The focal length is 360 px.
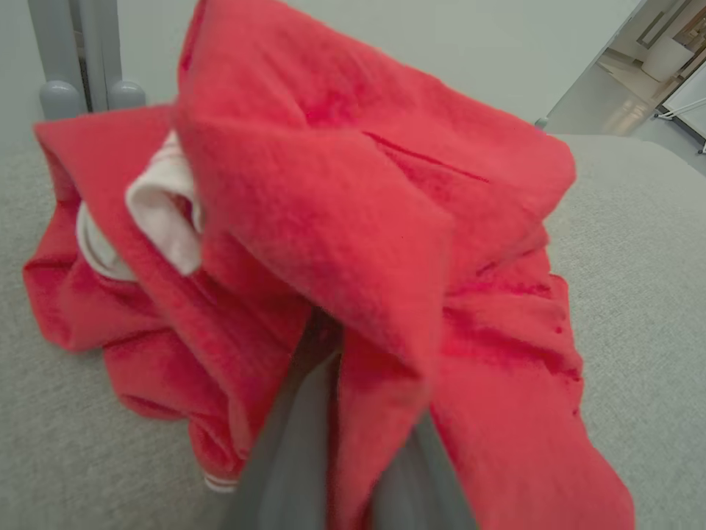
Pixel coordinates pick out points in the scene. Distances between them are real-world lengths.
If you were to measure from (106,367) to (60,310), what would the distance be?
1.32 inches

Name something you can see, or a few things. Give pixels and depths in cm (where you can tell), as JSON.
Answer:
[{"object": "seat", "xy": [658, 295], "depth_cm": 28.7}, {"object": "plain red garment", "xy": [341, 182]}]

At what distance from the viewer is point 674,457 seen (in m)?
0.192

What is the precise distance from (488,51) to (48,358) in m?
0.764

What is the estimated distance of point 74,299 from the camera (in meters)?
0.115

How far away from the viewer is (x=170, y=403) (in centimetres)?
11.1

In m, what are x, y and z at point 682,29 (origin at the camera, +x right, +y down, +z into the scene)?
(3.183, -2.279, 3.431)

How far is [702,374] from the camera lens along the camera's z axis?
246mm

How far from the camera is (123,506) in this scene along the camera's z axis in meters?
0.108

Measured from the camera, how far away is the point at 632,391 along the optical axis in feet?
0.690

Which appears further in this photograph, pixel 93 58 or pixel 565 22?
pixel 565 22

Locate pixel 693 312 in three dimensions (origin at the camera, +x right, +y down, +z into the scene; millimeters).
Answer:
(272, 38, 291)

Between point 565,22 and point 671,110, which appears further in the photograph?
point 671,110

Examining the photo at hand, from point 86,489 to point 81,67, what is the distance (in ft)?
1.473

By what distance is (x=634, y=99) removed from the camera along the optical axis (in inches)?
125.15

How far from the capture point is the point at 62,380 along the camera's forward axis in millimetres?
122

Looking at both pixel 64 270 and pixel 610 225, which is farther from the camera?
pixel 610 225

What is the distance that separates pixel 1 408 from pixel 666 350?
0.358 metres
